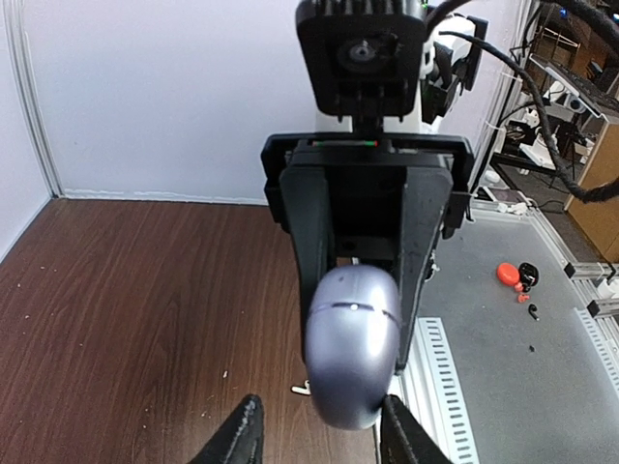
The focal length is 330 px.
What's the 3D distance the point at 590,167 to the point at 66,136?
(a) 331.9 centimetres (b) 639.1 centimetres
a
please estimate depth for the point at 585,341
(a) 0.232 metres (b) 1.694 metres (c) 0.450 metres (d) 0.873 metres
c
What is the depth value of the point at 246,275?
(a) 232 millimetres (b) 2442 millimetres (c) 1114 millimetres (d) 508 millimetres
d
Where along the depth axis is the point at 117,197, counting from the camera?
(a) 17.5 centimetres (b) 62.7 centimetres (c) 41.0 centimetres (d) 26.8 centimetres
b
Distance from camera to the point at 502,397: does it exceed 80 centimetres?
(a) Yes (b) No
b
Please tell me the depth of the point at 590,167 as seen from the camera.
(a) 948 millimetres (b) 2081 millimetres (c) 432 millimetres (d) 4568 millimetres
b
